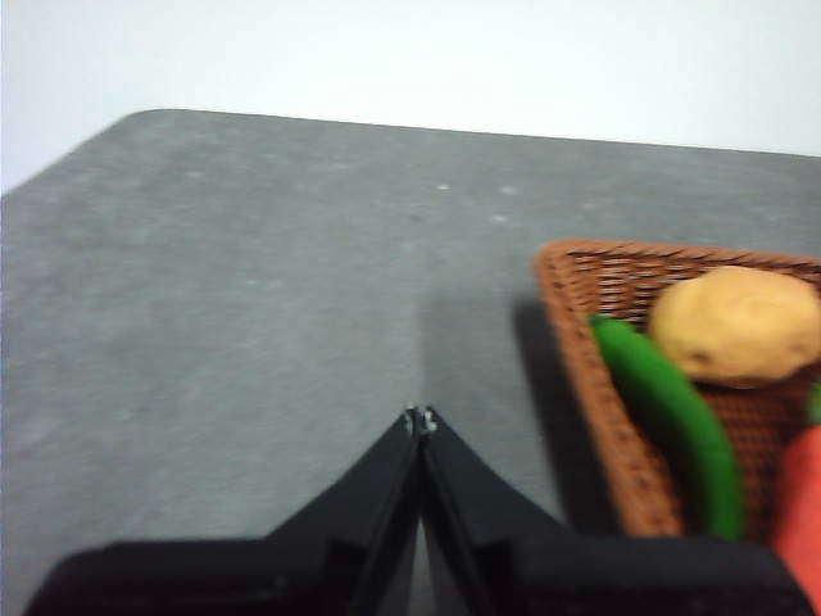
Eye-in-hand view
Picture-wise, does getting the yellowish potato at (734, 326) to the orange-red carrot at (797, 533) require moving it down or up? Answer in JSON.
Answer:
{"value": "down"}
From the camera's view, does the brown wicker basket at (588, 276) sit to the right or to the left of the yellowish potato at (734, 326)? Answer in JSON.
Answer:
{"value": "left"}
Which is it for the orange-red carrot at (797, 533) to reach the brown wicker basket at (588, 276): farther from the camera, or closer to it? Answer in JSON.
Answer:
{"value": "farther"}
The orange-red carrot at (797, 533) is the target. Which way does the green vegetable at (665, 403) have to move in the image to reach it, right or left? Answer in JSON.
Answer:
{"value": "right"}
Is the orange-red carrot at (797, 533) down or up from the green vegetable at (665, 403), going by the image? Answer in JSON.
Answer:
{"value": "down"}
